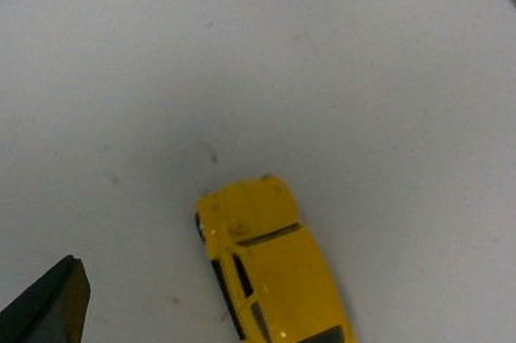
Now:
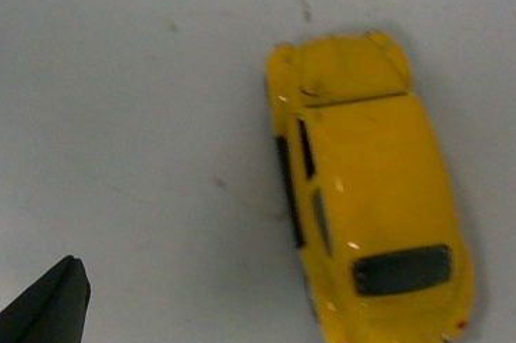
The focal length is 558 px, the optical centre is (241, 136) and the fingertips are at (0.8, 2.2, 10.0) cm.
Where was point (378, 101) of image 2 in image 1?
[284, 235]
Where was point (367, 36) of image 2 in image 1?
[264, 179]
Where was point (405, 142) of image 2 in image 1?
[306, 262]
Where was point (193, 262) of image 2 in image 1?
out of view
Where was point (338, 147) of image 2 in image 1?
[264, 270]
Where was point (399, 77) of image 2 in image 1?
[292, 212]
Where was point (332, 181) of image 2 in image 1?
[266, 297]
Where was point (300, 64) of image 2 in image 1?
[224, 209]
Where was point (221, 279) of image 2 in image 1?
out of view
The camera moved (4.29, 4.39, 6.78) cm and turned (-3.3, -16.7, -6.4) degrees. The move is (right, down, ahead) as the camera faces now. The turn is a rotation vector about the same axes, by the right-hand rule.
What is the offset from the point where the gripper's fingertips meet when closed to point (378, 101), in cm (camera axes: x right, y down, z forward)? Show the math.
Same point in image 1: (284, 235)
Lens distortion: small
With the camera's turn undone = (284, 235) rotated by (3.3, 16.7, 6.4) degrees = (444, 221)
Parallax in y = 221 - 101 = 120 px
Pixels from centre = 221 - 136 = 85 px
Depth = (focal length × move down - pixels from centre × move ahead) / parallax = (558 × 4.39 - 85 × 6.78) / 120 = (2449.62 - 576.3) / 120 = 1873.32 / 120 = 15.6 cm
Right of the camera = (x - centre x) × depth / focal length = (378 - 241) × 15.6 / 558 = 3.8 cm
Down from the camera = (y - centre y) × depth / focal length = (101 - 136) × 15.6 / 558 = -1.0 cm
Offset = (right, down, depth) - fingertips = (3.8, -1.0, 15.6) - (0.8, 2.2, 10.0) = (3.0, -3.2, 5.6) cm
Would closing now pinch that exact spot? no
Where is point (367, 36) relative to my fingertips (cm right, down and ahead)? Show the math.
Same point in image 1: (264, 179)
Lens distortion: small
With the camera's turn undone = (264, 179) rotated by (3.3, 16.7, 6.4) degrees = (430, 160)
Parallax in y = 160 - 36 = 124 px
Pixels from centre = 160 - 136 = 24 px
Depth = (focal length × move down - pixels from centre × move ahead) / parallax = (558 × 4.39 - 24 × 6.78) / 124 = (2449.62 - 162.72) / 124 = 2286.9 / 124 = 18.4 cm
Right of the camera = (x - centre x) × depth / focal length = (367 - 241) × 18.4 / 558 = 4.2 cm
Down from the camera = (y - centre y) × depth / focal length = (36 - 136) × 18.4 / 558 = -3.3 cm
Offset = (right, down, depth) - fingertips = (4.2, -3.3, 18.4) - (0.8, 2.2, 10.0) = (3.4, -5.5, 8.4) cm
Would closing now pinch that exact spot? no
